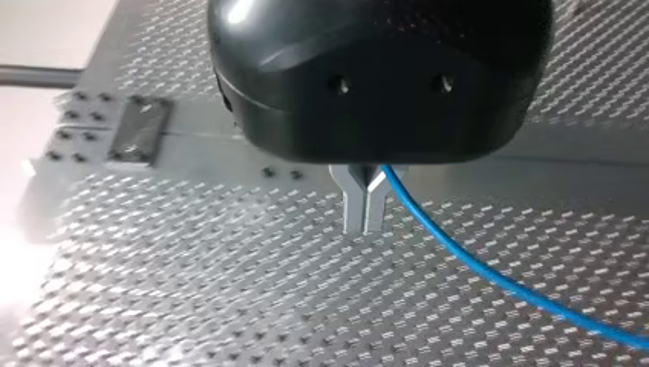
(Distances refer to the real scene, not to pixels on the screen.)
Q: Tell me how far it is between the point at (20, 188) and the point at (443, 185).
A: Approx. 18.3 inches.
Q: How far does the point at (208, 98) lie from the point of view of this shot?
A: Approx. 22.1 inches.
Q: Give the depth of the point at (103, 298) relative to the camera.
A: Approx. 17.0 inches.
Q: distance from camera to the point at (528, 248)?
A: Approx. 17.8 inches.
